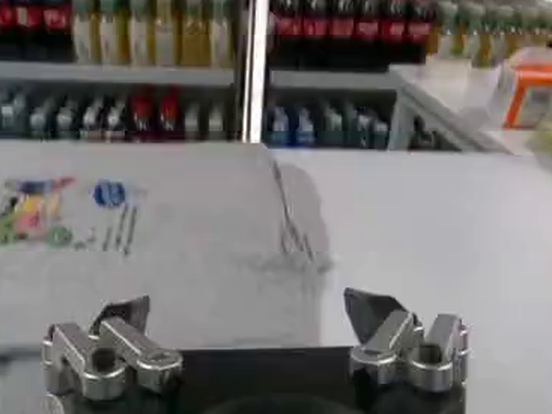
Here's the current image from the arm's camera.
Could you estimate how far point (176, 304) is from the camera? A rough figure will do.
373 mm.
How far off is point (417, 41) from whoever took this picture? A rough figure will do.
1389 mm.
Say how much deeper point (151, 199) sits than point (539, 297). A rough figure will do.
91 mm.
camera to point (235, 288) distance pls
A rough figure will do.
399 mm.
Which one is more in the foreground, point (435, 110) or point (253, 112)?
Point (435, 110).
